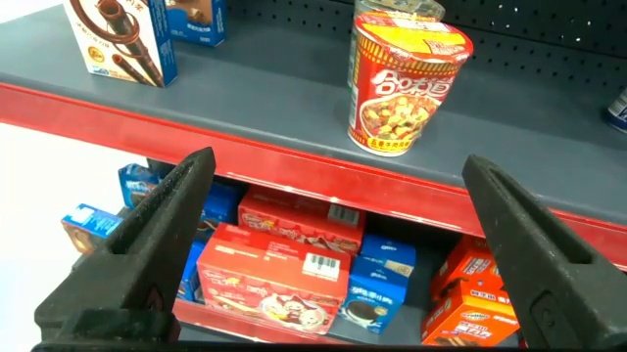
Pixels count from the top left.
<question>Range to the surface at 507,156?</question>
<answer>Around 33.6 cm.</answer>
<question>depth check: the surface at 461,254 vs the surface at 504,75, which is farther</question>
<answer>The surface at 461,254.</answer>
<question>Measure the straight-line distance from the surface at 117,134 to the surface at 507,156.</question>
<answer>Around 40.0 cm.</answer>
<question>Give the depth of the surface at 127,16 relative to the camera.</question>
<answer>Around 28.4 cm.</answer>
<question>Where along the depth axis is the surface at 328,278, counting from the camera?</question>
<answer>Around 50.5 cm.</answer>
<question>Please tell me the depth of the surface at 117,134 as seen from the camera.</question>
<answer>Around 31.3 cm.</answer>
